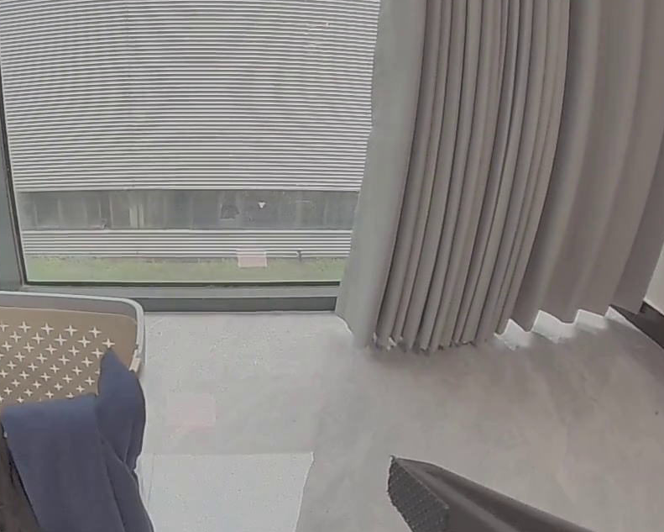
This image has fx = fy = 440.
1. Work out how far the spot at pixel column 219, row 163 is from the camera's viewpoint.
roughly 114.4 centimetres
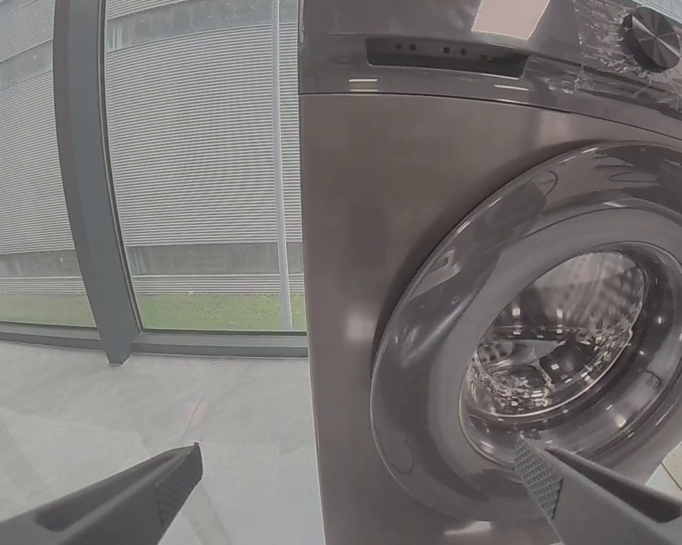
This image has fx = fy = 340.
2. Work out how far the spot at pixel column 287, row 201 is from the camera's viewpoint.
roughly 99.8 centimetres
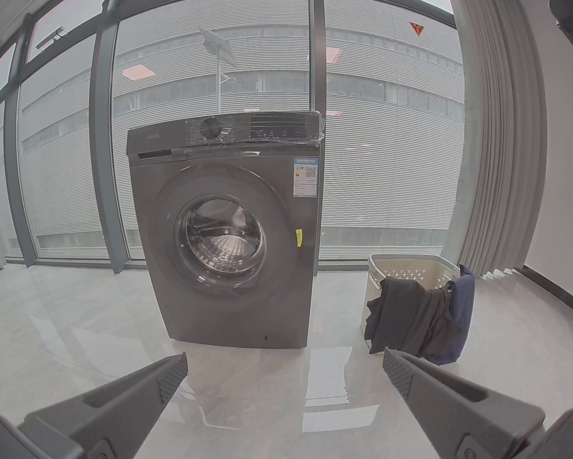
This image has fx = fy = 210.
3. Work out how far the spot at pixel column 352, row 178 is from the camera's viewpoint.
roughly 134.9 centimetres
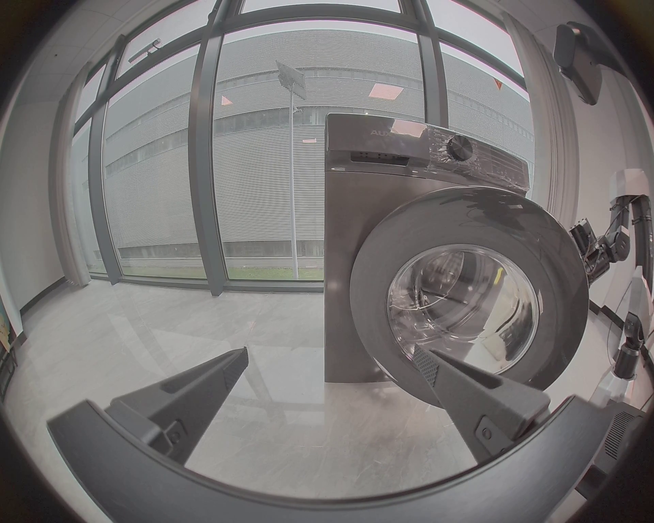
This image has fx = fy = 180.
4. Work out how far the spot at pixel column 378, row 156 is from the camera's viewpoint.
roughly 30.5 centimetres
